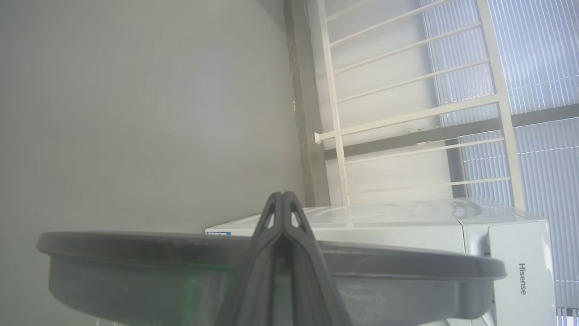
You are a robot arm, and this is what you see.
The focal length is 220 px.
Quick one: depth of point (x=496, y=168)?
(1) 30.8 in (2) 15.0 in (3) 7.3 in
1
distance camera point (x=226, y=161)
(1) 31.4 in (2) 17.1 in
1
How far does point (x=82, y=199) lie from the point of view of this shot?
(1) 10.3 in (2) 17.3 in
2
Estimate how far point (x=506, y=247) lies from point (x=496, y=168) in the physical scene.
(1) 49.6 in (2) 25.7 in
2
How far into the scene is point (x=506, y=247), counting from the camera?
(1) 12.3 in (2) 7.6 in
1
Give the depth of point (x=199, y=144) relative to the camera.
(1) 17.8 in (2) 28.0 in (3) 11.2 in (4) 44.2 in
2
